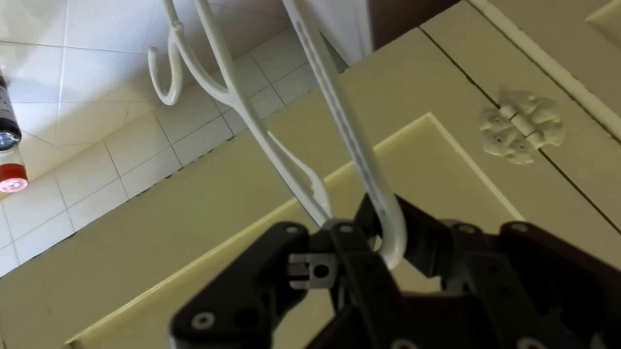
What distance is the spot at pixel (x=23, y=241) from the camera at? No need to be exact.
65 cm.
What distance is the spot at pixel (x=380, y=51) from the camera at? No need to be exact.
30 cm.
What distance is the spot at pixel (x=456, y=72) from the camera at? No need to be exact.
29 cm.
